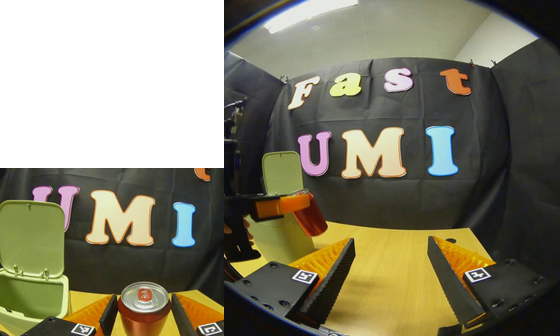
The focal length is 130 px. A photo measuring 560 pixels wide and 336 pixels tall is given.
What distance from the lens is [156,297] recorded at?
4.66 inches

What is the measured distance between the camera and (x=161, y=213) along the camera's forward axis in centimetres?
63.6

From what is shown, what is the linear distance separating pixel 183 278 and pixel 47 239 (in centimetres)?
75.8

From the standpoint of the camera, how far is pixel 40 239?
0.28 metres

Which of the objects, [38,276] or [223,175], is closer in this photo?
[38,276]

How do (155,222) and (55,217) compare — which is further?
(155,222)

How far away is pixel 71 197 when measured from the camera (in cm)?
59.1

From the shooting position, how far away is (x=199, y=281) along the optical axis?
711 mm

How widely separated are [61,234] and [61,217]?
0.144 feet

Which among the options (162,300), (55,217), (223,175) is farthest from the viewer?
(223,175)

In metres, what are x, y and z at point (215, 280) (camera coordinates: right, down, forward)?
(0.704, 0.256, 0.697)

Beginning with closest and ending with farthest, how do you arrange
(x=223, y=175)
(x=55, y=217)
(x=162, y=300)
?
1. (x=162, y=300)
2. (x=55, y=217)
3. (x=223, y=175)

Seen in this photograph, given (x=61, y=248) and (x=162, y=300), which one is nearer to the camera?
(x=162, y=300)

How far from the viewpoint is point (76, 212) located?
2.021 ft

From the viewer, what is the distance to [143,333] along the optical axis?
0.394 feet

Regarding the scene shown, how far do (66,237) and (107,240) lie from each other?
217 mm

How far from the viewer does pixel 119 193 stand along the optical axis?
0.61 metres

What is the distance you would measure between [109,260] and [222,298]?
0.84 metres

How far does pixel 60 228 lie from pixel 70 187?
431mm

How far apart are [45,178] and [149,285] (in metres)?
0.79

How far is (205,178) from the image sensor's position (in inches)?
23.15

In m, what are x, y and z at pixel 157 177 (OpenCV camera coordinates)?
(0.233, -0.481, 0.597)

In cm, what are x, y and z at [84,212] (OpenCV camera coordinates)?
(-14.5, -21.6, 61.7)
